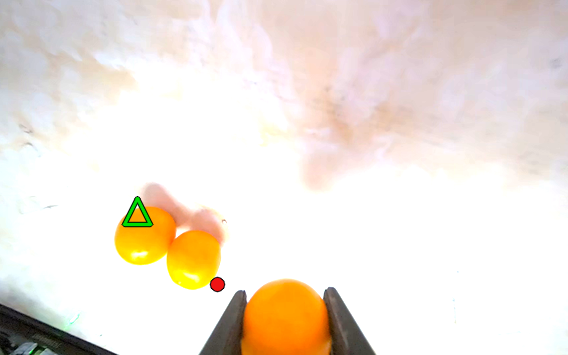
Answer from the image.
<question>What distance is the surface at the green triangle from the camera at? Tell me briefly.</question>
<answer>It's about 0.138m away.</answer>
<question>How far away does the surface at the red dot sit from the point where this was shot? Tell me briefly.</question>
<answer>Looks like 0.173m.</answer>
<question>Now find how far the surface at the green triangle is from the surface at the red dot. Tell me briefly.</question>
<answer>Roughly 0.077m.</answer>
